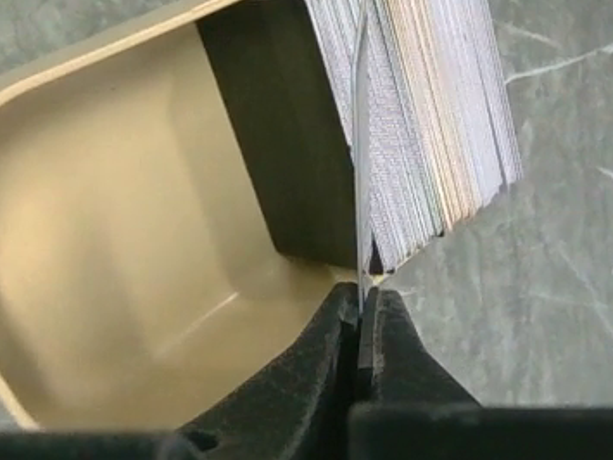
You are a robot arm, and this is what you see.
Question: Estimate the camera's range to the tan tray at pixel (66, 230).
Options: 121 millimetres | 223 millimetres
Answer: 223 millimetres

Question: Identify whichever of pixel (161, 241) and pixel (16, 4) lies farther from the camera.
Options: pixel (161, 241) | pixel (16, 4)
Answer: pixel (161, 241)

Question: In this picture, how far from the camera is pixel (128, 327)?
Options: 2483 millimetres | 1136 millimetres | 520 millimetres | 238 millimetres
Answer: 238 millimetres

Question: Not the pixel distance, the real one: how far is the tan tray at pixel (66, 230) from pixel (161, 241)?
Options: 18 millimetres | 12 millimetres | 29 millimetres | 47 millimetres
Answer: 29 millimetres

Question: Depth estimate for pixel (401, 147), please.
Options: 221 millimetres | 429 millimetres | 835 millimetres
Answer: 221 millimetres

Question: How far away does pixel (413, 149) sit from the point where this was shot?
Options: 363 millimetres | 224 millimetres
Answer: 224 millimetres

